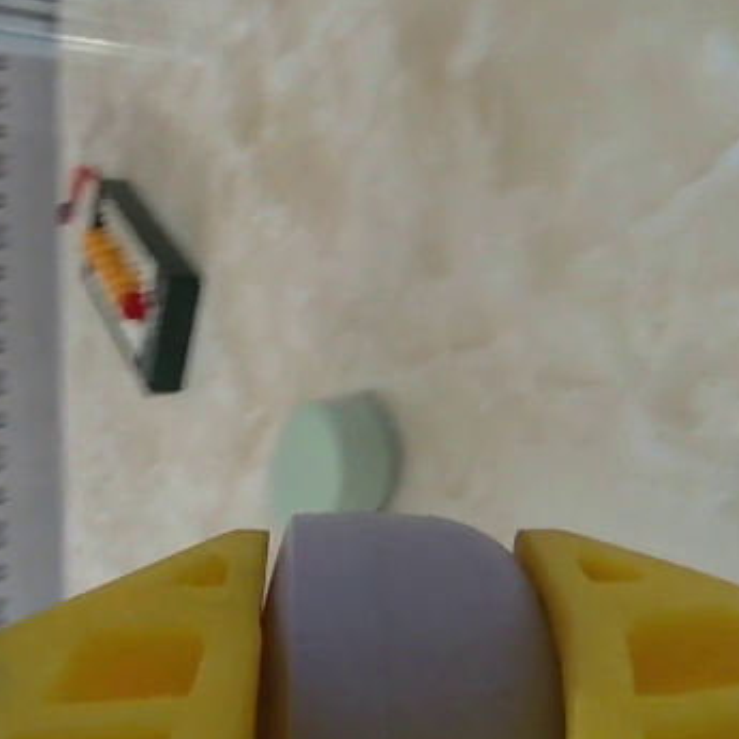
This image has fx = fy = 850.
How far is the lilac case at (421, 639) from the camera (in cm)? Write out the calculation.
Physical size ~ 2.4 cm
Opposite edges: (268, 639), (547, 639)
Size in the image = 547 - 268 = 279 px
Distance from the camera = focal length * physical size / size in the image = 850 * 2.4 / 279 = 7.3 cm
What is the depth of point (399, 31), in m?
0.283
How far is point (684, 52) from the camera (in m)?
0.189
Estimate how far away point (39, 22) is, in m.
0.712
